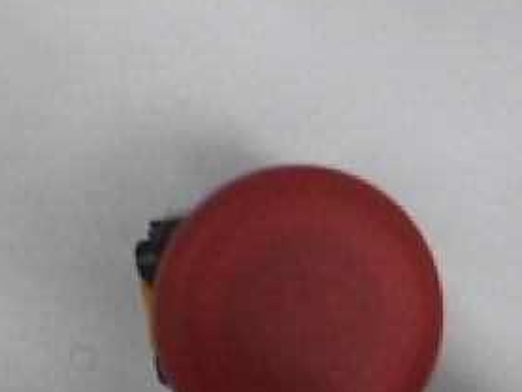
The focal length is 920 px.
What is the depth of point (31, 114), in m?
0.18
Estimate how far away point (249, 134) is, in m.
0.19
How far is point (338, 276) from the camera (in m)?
0.12
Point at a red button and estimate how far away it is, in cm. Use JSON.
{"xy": [298, 293], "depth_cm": 11.7}
